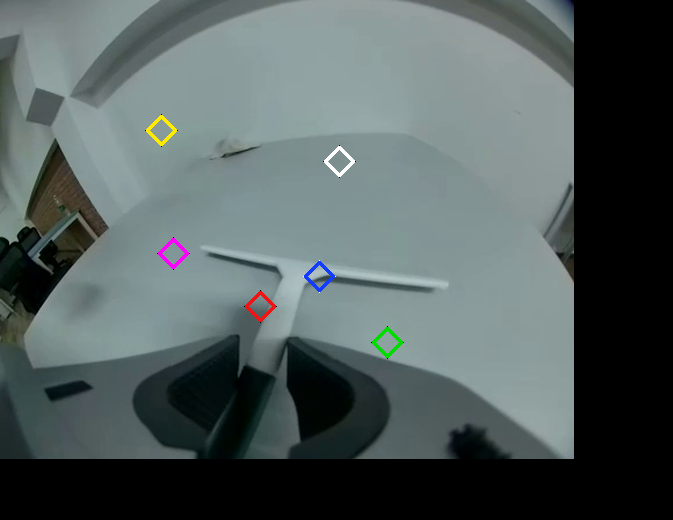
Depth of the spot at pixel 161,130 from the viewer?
Approx. 73.7 centimetres.
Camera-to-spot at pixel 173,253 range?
Approx. 22.5 centimetres.
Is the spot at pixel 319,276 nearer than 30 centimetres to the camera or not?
Yes.
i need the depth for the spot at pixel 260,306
Approx. 14.6 centimetres.
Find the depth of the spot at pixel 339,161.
Approx. 41.5 centimetres.
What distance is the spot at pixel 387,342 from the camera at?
Approx. 10.7 centimetres.
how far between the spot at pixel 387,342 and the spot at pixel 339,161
Approx. 39.7 centimetres.
